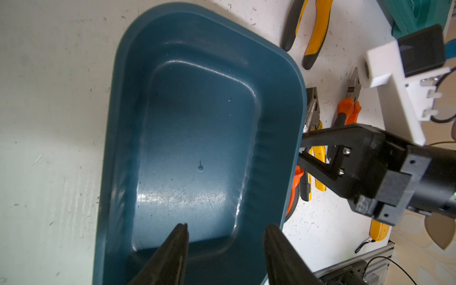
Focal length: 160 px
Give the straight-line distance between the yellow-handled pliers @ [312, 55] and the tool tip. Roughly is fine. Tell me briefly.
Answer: My estimate: 250 millimetres.
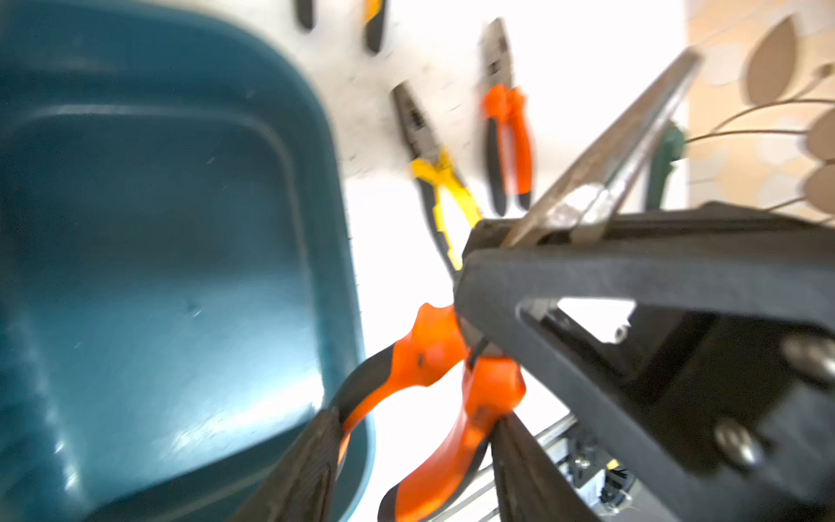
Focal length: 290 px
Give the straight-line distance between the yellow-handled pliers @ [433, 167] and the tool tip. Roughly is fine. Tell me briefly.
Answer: My estimate: 183 millimetres.
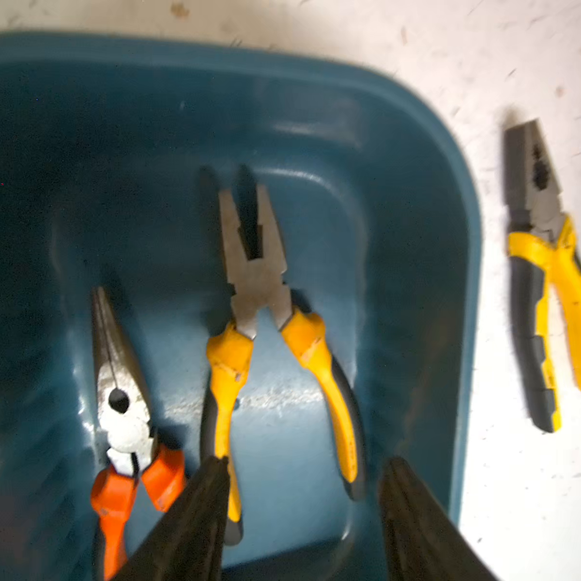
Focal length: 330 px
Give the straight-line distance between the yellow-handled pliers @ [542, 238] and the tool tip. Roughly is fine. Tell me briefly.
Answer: My estimate: 168 millimetres.
